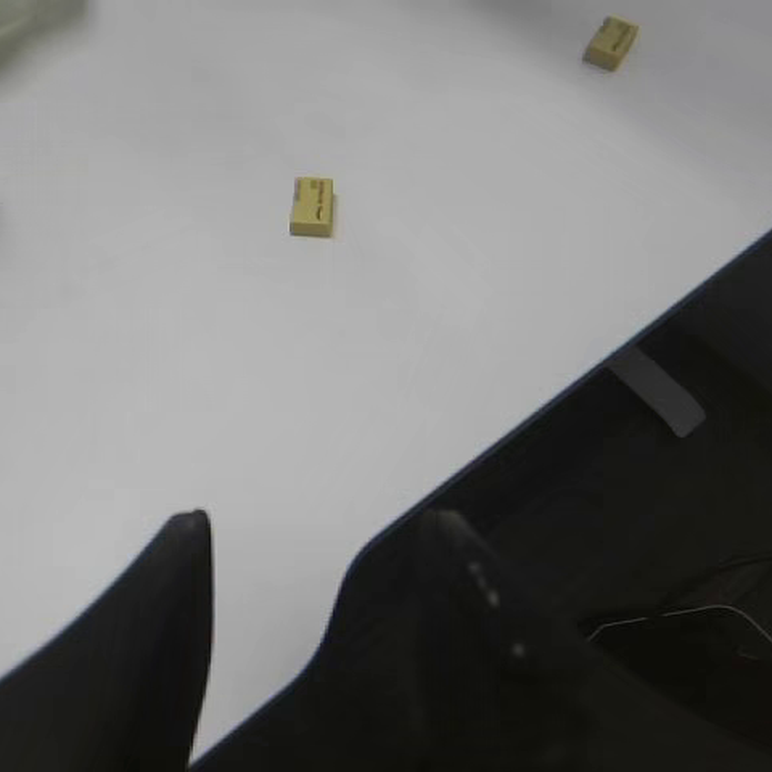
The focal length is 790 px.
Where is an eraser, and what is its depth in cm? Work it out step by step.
Location: (314, 193)
Opposite edges: (292, 205), (333, 208)
Size in the image = sqrt((333 - 292)^2 + (208 - 205)^2) = 41 px
True size: about 2.1 cm
Depth = focal length * true size / size in the image = 790 * 2.1 / 41 = 40.5 cm
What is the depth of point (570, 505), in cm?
104.3
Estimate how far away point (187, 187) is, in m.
0.44
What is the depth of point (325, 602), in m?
0.33
